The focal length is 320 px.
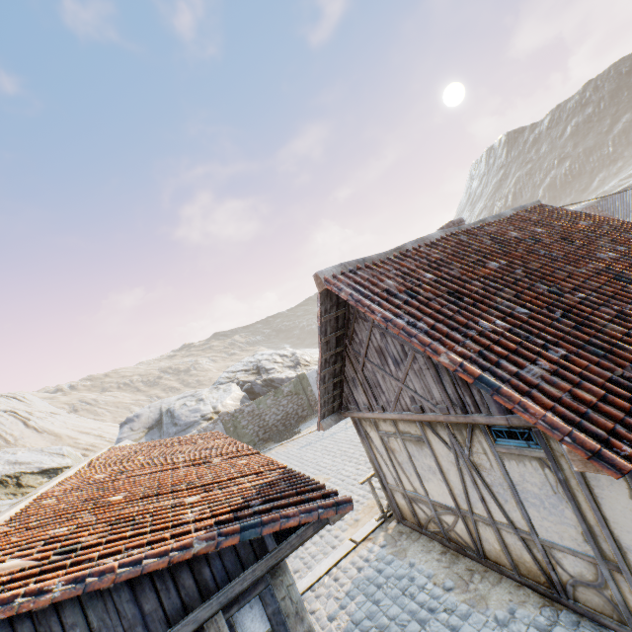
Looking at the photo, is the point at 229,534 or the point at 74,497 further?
the point at 74,497

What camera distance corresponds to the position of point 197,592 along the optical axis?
3.08 m

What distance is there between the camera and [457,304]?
4.70m

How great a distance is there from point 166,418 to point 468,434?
2384 cm

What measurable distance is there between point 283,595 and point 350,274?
4.46m

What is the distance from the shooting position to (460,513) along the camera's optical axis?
583cm

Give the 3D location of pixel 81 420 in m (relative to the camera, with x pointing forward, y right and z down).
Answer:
(50.78, -37.69, 16.74)

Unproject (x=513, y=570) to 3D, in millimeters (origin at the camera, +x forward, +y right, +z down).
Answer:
(5215, 3251, 4196)

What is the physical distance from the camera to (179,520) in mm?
3688

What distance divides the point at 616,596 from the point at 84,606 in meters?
5.92

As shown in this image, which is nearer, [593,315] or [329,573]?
[593,315]

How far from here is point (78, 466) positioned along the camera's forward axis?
8352 mm

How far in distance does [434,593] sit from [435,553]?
92 cm

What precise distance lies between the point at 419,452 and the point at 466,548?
1.93m

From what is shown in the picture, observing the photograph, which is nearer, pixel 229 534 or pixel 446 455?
pixel 229 534

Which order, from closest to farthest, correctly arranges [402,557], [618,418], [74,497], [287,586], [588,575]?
[618,418], [287,586], [588,575], [74,497], [402,557]

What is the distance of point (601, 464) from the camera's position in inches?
106

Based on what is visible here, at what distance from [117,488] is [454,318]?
6.46 metres

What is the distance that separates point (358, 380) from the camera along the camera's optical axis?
6754 millimetres

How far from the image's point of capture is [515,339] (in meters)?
3.97

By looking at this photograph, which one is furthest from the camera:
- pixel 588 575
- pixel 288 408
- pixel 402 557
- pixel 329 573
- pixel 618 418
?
pixel 288 408

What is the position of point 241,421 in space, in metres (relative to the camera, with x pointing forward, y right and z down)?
(22.02, -5.19, 7.33)

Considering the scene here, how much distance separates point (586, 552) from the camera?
408 centimetres
